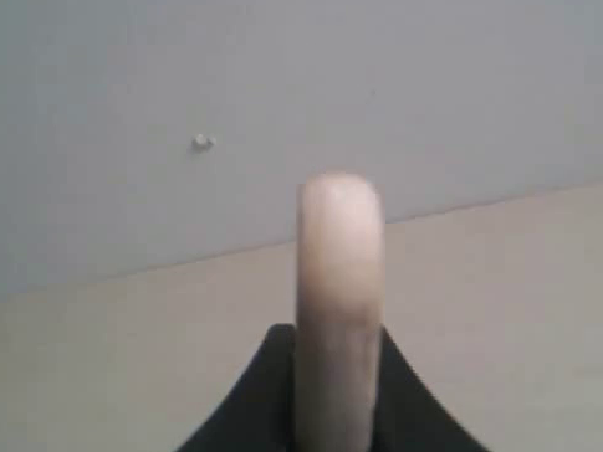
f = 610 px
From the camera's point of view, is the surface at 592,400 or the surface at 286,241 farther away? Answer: the surface at 286,241
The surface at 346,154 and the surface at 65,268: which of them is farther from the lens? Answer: the surface at 65,268
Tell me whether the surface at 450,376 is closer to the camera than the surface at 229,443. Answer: nope
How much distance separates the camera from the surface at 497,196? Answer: ~52.1 cm
